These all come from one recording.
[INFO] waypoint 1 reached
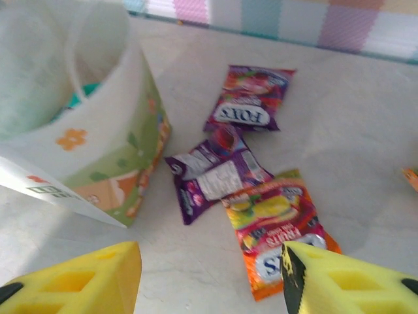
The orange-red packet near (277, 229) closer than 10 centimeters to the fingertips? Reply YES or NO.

NO

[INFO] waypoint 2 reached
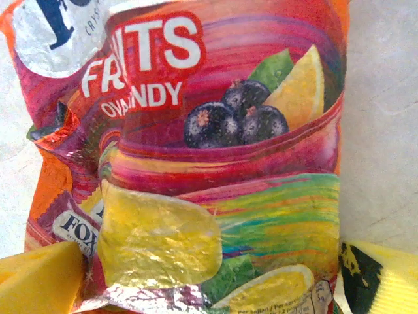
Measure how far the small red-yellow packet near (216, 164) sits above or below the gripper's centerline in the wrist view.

up: 4.2 centimeters

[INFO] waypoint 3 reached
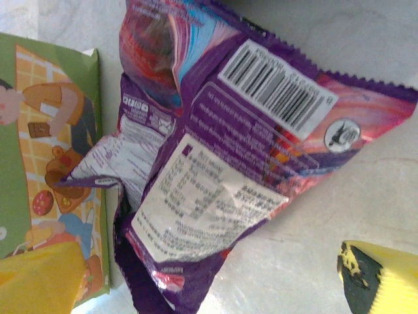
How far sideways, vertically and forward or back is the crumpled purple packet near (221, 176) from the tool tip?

right: 0.4 centimeters, up: 2.7 centimeters and forward: 0.9 centimeters

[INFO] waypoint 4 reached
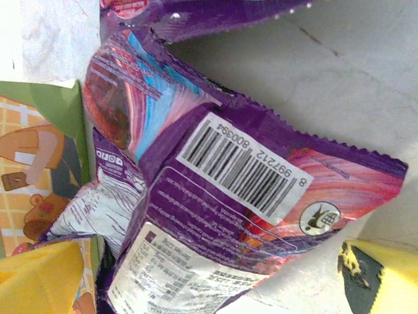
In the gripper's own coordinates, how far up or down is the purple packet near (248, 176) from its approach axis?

up: 3.5 centimeters

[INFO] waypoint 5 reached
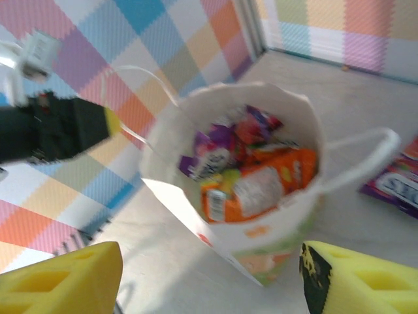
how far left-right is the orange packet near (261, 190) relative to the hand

right: 6.1 centimeters

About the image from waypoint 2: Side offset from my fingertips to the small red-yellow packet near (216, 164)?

right: 0.1 centimeters

